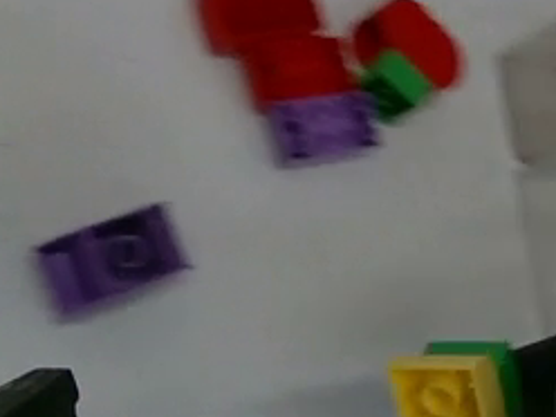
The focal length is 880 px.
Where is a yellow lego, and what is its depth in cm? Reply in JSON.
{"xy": [445, 395], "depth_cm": 29.8}
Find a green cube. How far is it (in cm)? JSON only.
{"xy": [400, 88], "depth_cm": 47.4}
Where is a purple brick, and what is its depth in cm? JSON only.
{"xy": [102, 265], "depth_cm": 34.9}
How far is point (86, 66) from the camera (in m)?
0.401
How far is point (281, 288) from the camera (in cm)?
44.6
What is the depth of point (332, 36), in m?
0.465
